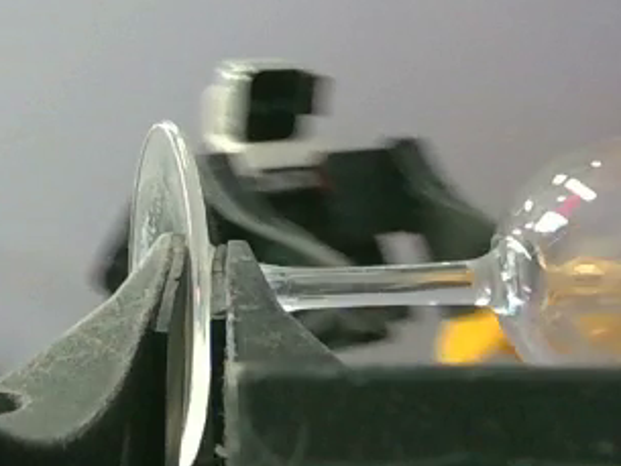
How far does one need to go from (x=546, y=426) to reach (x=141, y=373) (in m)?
0.056

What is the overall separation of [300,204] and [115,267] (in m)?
0.128

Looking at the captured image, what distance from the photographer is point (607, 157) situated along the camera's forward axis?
19.1 cm

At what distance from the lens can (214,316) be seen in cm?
10.3

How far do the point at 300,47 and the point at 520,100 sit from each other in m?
0.210

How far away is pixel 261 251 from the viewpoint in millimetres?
355

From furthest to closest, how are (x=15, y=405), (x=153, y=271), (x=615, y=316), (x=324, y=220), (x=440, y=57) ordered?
(x=440, y=57), (x=324, y=220), (x=615, y=316), (x=153, y=271), (x=15, y=405)

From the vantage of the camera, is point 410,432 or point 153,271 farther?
point 153,271

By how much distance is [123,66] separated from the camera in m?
0.753

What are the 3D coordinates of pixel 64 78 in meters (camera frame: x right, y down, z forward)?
(-0.242, -0.152, 0.759)

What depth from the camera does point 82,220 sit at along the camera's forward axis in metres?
0.805

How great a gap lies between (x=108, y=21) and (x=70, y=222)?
8.27 inches

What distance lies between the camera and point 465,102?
756 mm

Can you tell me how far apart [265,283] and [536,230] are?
90mm

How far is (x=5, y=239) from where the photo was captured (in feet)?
2.669

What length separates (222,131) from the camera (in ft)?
1.412

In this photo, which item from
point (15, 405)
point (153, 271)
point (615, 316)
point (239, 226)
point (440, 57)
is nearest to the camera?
point (15, 405)

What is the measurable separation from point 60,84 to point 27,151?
0.258 feet

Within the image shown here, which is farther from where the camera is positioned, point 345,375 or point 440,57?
point 440,57

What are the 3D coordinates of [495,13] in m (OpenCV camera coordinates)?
(0.168, -0.201, 0.729)

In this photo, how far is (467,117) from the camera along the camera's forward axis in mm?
760

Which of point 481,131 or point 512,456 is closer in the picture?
point 512,456

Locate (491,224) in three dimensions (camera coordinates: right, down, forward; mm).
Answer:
(81, -5, 372)
